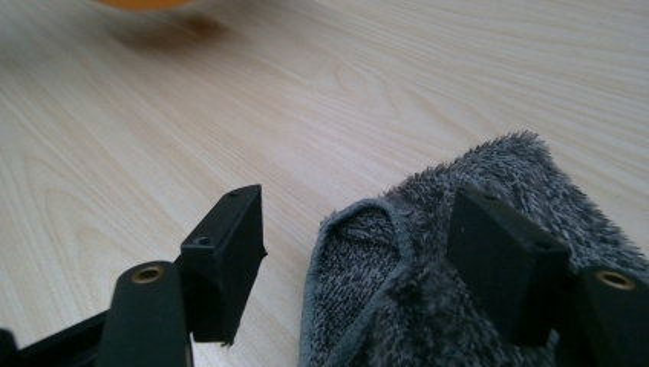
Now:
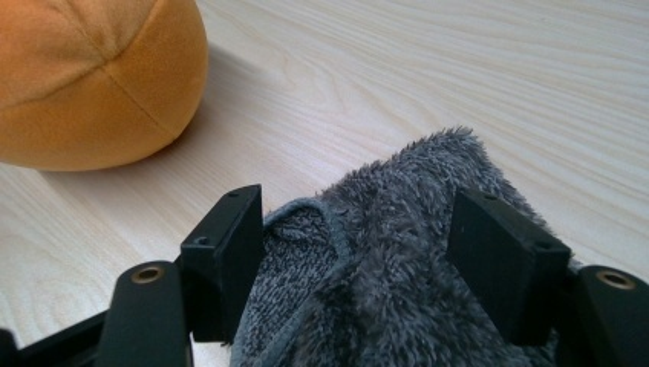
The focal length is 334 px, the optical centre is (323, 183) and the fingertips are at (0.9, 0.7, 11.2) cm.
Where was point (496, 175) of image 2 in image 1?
[563, 179]
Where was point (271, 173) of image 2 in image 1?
[327, 175]
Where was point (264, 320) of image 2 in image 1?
[329, 317]
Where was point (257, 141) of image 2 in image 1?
[313, 144]
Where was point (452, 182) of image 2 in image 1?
[519, 186]
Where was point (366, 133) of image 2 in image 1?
[420, 138]
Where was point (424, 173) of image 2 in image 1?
[491, 176]
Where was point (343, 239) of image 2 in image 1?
[407, 240]
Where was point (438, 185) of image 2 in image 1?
[505, 189]
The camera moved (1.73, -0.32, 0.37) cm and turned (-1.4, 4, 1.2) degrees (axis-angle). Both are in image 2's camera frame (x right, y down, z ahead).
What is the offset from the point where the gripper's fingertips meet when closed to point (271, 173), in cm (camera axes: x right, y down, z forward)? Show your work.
Same point in image 1: (327, 175)
Lens distortion: small
With the camera's turn undone = (327, 175) rotated by (1.4, -4, -1.2) degrees = (303, 167)
Disparity in x = 303 - 271 = 32 px
Pixels from centre = 303 - 323 = -20 px
Depth = (focal length * move right - pixels from centre * move ahead) / disparity = (334 * 1.73 - (-20) * 0.37) / 32 = (577.82 - (-7.4)) / 32 = 585.22 / 32 = 18.3 cm
Right of the camera = (x - centre x) * depth / focal length = (271 - 323) * 18.3 / 334 = -2.8 cm
Down from the camera = (y - centre y) * depth / focal length = (173 - 183) * 18.3 / 334 = -0.5 cm
From the fingertips = (right, down, depth) - fingertips = (-2.8, -0.5, 18.3) - (0.9, 0.7, 11.2) = (-3.7, -1.2, 7.1) cm
Is that point where the fingertips would close? no
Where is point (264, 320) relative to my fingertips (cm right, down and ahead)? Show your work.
Same point in image 1: (329, 317)
Lens distortion: small
With the camera's turn undone = (329, 317) rotated by (1.4, -4, -1.2) degrees = (308, 308)
Disparity in x = 308 - 264 = 44 px
Pixels from centre = 308 - 323 = -15 px
Depth = (focal length * move right - pixels from centre * move ahead) / disparity = (334 * 1.73 - (-15) * 0.37) / 44 = (577.82 - (-5.55)) / 44 = 583.37 / 44 = 13.3 cm
Right of the camera = (x - centre x) * depth / focal length = (264 - 323) * 13.3 / 334 = -2.3 cm
Down from the camera = (y - centre y) * depth / focal length = (320 - 183) * 13.3 / 334 = 5.5 cm
From the fingertips = (right, down, depth) - fingertips = (-2.3, 5.5, 13.3) - (0.9, 0.7, 11.2) = (-3.2, 4.8, 2.1) cm
Is that point where the fingertips would close? no
